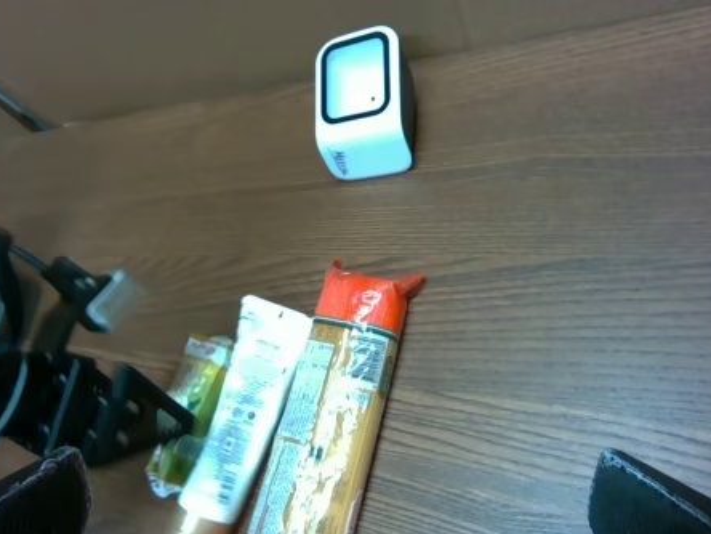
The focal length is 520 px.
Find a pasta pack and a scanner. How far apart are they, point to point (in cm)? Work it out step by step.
Pasta pack: at (327, 433), depth: about 39.9 cm
Scanner: at (361, 100), depth: about 49.6 cm
Difference across the image: about 29.2 cm
Depth difference = 49.6 - 39.9 = 9.7 cm
Straight-line distance = sqrt(difference across the image^2 + depth difference^2) = sqrt(29.2^2 + 9.7^2) = 30.8 cm
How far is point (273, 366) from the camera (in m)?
0.45
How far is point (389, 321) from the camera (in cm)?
42.4
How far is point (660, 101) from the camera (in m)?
0.44
